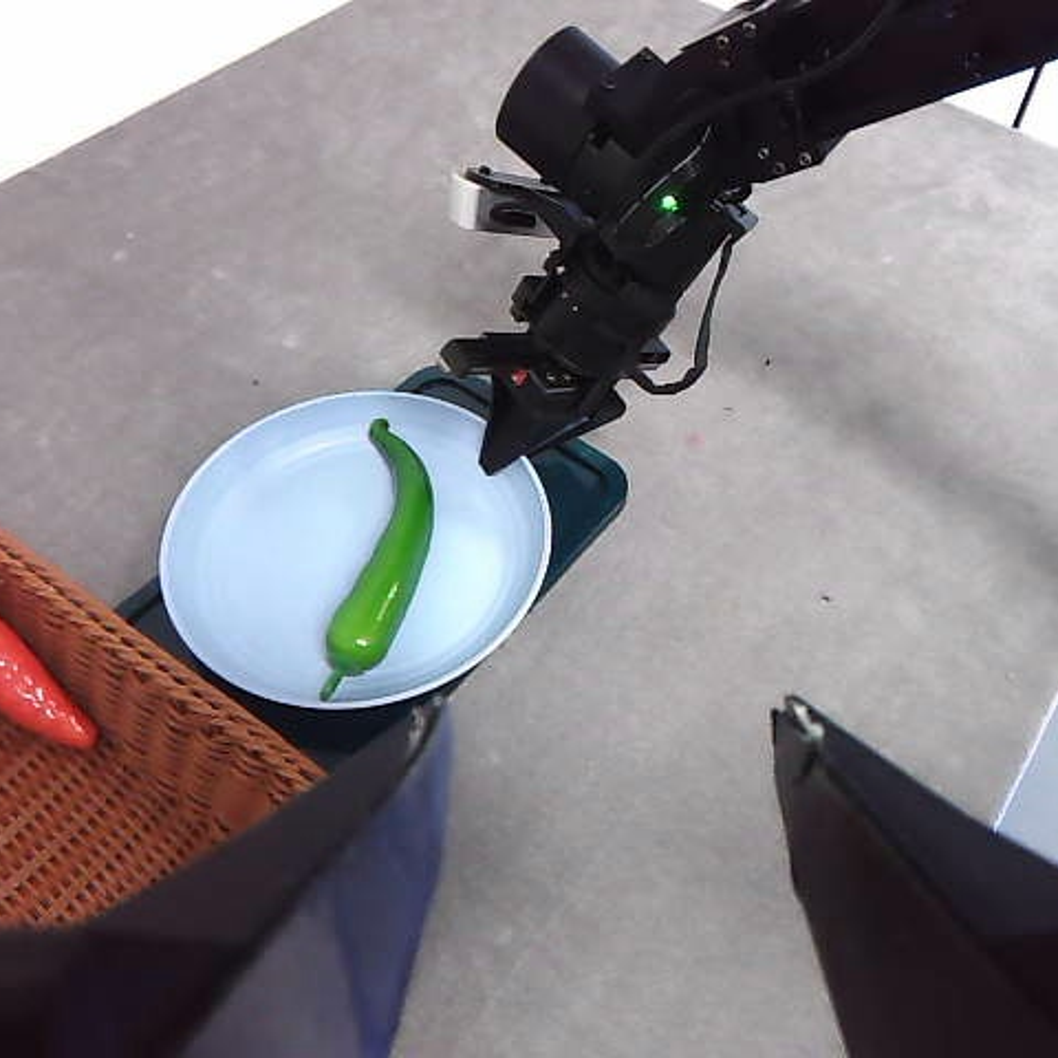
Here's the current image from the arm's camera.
- Find the distance between the basket at column 18, row 827 and the pepper at column 366, row 622. [inches] A rough figure will do. Write numbers in words.
- Seven inches
- For a 20 inches opening, is the plate at column 278, row 519 narrow enough? Write 1 for yes and 0 for no.
- 1
- Which is closest to the camera between the plate at column 278, row 519 and the basket at column 18, row 827?
- The basket
